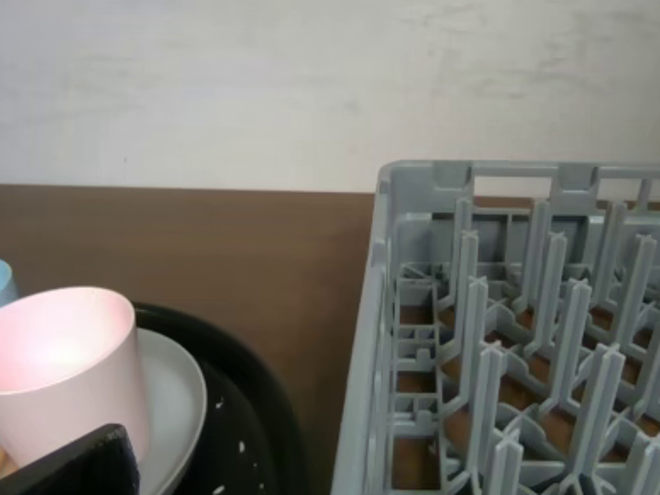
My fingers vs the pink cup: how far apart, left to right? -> 182 mm left
